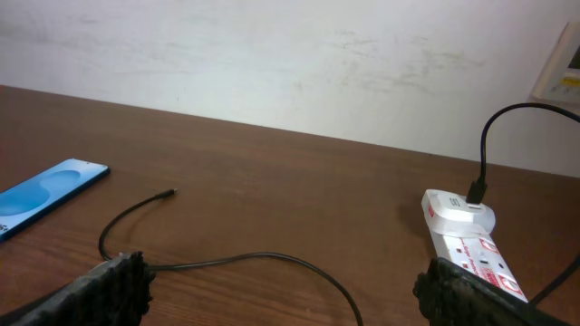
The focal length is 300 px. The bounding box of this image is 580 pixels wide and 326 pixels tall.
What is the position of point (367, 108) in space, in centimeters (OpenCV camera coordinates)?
(15.9, -10.7, 58.6)

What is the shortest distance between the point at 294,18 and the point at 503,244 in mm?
484

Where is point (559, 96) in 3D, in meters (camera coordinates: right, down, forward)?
(0.468, -0.113, 0.502)

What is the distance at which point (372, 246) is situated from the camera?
352mm

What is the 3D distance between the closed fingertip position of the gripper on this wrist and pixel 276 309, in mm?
201

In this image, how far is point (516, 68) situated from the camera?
1.666ft

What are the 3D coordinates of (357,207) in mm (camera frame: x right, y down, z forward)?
(99, 65, 418)

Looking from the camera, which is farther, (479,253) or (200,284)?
(479,253)

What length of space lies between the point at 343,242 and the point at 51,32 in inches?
29.59

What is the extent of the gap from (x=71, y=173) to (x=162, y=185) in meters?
0.126

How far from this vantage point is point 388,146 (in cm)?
61.5

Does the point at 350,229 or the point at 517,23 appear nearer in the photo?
the point at 350,229

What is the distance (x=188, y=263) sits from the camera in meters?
0.305

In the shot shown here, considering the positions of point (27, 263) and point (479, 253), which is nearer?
point (27, 263)

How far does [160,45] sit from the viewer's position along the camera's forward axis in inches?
23.80

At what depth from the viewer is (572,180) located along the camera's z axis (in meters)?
0.558

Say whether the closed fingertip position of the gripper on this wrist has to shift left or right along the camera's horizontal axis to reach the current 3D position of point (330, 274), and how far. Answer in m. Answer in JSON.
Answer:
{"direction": "right", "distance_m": 0.045}

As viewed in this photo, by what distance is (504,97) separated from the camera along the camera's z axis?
53.1cm

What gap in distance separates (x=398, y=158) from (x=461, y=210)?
244 mm

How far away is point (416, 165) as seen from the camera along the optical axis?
55.2 centimetres

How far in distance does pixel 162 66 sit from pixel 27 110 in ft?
0.955

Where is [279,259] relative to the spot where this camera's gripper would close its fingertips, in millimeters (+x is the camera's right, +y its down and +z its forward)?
(-8, 72, 226)

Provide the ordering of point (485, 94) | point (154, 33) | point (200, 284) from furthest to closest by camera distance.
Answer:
point (154, 33) > point (485, 94) > point (200, 284)

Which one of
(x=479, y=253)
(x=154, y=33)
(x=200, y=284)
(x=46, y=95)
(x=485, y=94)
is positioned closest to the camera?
(x=200, y=284)

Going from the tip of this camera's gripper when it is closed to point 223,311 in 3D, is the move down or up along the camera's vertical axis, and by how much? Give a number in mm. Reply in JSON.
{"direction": "down", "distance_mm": 99}

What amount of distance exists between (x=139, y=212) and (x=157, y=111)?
36.3 centimetres

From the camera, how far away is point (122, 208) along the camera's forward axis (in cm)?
36.9
